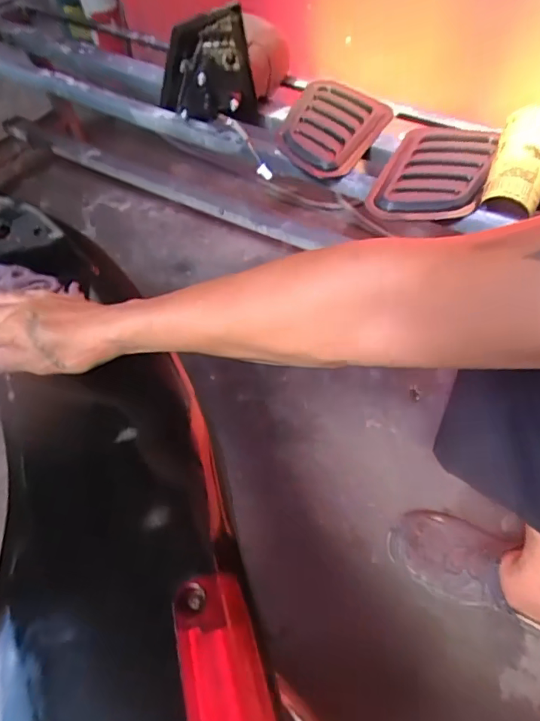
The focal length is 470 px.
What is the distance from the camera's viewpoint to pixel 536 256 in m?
0.23

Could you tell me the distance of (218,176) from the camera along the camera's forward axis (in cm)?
125.2

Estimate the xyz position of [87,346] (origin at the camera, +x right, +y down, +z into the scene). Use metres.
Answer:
(-0.157, -0.012, 0.408)

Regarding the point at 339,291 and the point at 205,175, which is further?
the point at 205,175

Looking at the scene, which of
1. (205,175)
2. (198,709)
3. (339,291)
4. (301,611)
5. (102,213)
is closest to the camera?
(198,709)

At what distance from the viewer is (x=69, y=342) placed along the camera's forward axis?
1.334 feet

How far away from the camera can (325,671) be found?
0.58 m

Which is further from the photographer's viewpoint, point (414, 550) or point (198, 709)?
point (414, 550)

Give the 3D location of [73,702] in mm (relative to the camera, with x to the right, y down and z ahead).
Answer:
(-106, 185, 254)

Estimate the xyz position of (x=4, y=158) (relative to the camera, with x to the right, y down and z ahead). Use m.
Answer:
(-0.679, -0.516, 1.223)

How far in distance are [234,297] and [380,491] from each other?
1.754 feet

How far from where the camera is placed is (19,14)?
3.329 ft

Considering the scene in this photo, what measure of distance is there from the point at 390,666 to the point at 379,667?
0.01 meters

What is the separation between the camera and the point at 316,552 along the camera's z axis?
69.6 cm

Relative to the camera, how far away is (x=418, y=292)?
28.6cm

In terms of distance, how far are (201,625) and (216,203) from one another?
2.846 feet

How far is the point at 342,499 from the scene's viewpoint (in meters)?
0.77

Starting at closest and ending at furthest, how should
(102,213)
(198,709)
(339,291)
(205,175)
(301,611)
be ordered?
1. (198,709)
2. (339,291)
3. (301,611)
4. (102,213)
5. (205,175)

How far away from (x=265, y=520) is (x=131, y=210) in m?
0.85

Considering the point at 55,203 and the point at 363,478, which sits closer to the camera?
the point at 363,478

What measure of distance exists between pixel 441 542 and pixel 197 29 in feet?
2.56

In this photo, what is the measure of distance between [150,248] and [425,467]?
2.627 feet

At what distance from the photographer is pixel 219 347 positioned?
14.92 inches
